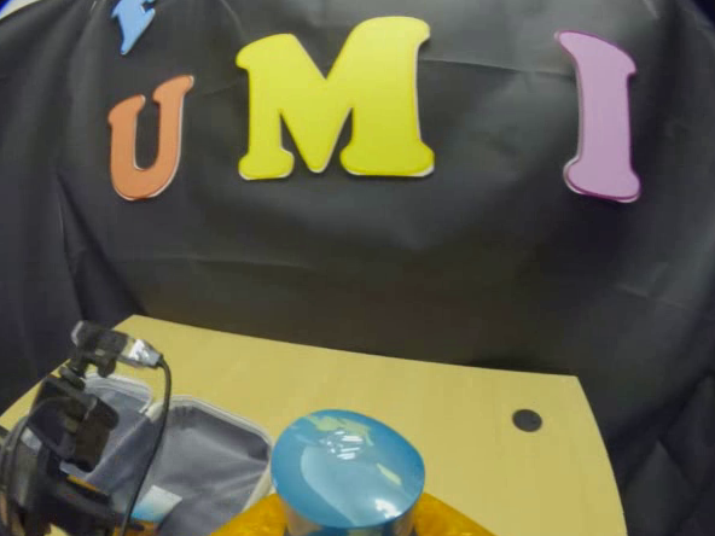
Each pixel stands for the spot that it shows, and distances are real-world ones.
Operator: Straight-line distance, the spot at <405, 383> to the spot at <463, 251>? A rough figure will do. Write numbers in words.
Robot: twenty-seven centimetres
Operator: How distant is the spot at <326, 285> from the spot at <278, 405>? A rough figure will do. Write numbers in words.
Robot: twenty-six centimetres
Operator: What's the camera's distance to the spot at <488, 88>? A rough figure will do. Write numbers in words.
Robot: fifty-five centimetres
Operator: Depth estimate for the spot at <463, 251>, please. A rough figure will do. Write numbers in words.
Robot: sixty-four centimetres
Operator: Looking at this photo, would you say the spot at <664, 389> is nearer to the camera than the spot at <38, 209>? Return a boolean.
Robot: true
